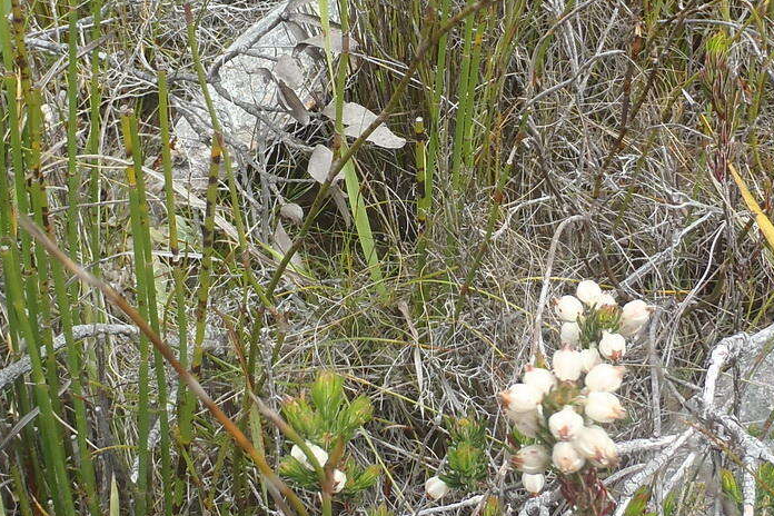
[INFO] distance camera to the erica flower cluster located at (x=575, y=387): 42.0 cm
